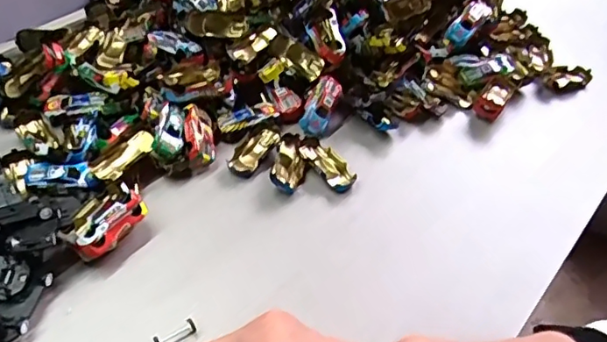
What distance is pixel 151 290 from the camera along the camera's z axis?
1.375 feet

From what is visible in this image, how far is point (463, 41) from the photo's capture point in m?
0.630

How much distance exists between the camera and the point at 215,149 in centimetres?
51.9

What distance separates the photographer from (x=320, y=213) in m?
0.487

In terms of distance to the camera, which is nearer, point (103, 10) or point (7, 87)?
point (7, 87)

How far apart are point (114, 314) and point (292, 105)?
26.4cm

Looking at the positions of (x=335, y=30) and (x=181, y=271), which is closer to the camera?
(x=181, y=271)

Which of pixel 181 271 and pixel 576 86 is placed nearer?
pixel 181 271

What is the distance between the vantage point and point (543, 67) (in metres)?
0.635

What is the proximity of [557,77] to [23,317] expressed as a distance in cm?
58.5

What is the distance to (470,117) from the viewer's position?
0.583m

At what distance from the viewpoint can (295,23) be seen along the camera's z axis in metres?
0.601

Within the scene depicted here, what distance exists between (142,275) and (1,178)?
16.2 cm

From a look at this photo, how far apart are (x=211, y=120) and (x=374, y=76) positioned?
0.187m

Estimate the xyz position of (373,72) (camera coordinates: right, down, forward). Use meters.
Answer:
(0.077, -0.108, 0.602)

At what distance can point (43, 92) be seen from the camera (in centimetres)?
53.9

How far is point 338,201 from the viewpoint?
1.624ft

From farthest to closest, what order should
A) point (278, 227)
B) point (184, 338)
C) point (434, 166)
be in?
point (434, 166)
point (278, 227)
point (184, 338)

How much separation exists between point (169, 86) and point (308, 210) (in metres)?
0.188

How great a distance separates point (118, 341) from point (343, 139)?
282mm

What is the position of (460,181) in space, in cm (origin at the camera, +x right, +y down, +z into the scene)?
(15.0, 1.0, 52.5)

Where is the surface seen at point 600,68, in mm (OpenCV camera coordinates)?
(820, -282, 1520)

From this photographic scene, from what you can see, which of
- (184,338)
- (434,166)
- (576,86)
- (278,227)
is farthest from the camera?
(576,86)
